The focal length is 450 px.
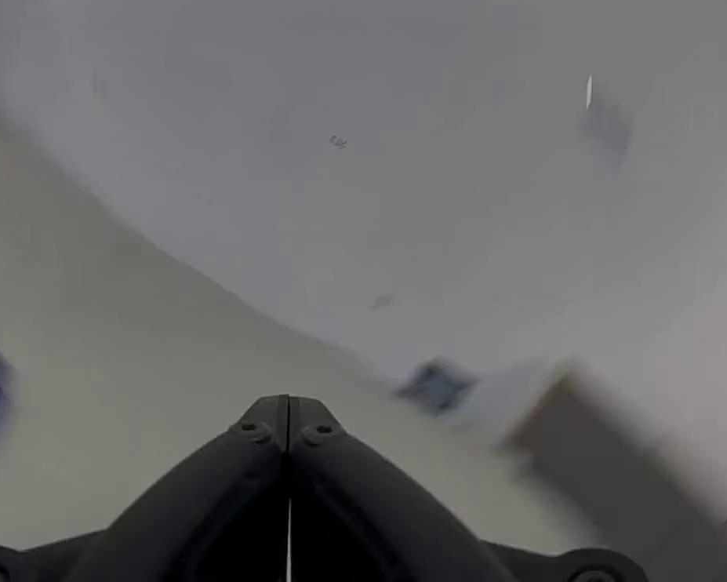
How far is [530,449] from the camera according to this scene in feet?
3.77

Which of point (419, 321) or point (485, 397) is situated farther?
point (485, 397)

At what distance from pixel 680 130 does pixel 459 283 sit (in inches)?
38.47

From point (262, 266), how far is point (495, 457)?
836mm

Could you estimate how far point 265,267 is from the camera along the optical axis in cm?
113.2

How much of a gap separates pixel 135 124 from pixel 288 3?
519 millimetres

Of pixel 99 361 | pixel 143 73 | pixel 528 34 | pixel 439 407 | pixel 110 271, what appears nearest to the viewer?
pixel 99 361

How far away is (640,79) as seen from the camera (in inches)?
46.29

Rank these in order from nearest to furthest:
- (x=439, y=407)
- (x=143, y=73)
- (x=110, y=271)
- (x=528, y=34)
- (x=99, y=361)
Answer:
(x=99, y=361)
(x=110, y=271)
(x=143, y=73)
(x=528, y=34)
(x=439, y=407)

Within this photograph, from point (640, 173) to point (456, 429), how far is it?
3.211 ft

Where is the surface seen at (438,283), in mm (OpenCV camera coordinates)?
(206, -17, 1227)

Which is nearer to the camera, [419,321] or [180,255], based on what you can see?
[180,255]

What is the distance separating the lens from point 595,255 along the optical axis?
51.15 inches

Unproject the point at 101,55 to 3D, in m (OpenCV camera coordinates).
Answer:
(-0.688, -0.609, 0.914)

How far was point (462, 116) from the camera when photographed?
111.8cm

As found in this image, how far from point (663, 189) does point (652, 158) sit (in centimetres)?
11.9

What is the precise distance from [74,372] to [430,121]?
1.01 m

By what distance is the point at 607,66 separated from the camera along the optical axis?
1147 mm

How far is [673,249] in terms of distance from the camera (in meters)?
1.36

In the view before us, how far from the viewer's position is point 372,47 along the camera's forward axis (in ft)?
3.39

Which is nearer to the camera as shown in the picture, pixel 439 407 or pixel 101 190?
pixel 101 190

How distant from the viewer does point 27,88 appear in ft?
2.93

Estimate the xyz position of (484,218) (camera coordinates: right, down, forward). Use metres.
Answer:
(0.338, -0.191, 1.202)
